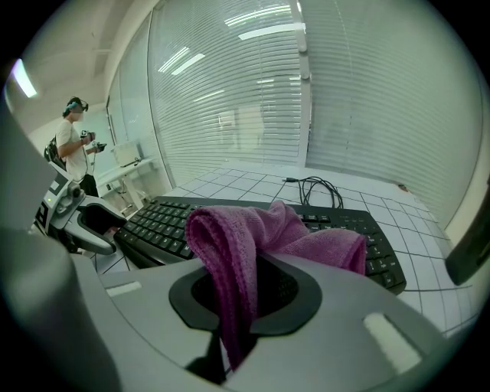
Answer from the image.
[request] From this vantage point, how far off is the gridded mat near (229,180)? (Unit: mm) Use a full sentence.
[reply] The gridded mat near (229,180) has a depth from the camera of 344 millimeters.
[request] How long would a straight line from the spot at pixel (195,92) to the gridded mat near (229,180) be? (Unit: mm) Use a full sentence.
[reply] The spot at pixel (195,92) and the gridded mat near (229,180) sit about 568 millimeters from each other.
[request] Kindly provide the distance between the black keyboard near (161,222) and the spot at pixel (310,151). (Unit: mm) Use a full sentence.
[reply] The direct distance between the black keyboard near (161,222) and the spot at pixel (310,151) works out to 513 millimeters.
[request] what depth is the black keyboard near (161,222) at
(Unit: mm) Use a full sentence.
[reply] Seen from the camera, the black keyboard near (161,222) lies at a depth of 164 millimeters.
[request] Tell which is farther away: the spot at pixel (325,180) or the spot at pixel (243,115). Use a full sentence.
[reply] Of the spot at pixel (325,180) and the spot at pixel (243,115), the one farther from the camera is the spot at pixel (243,115).
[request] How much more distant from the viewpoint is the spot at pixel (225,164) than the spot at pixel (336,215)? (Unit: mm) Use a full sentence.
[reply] The spot at pixel (225,164) is more remote from the camera than the spot at pixel (336,215) by 347 millimeters.
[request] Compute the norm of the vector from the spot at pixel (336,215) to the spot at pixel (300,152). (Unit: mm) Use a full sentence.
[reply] A straight line from the spot at pixel (336,215) to the spot at pixel (300,152) would be 332 millimeters long.
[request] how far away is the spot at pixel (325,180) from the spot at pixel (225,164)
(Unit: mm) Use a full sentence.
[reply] The Euclidean distance from the spot at pixel (225,164) to the spot at pixel (325,180) measures 387 millimeters.
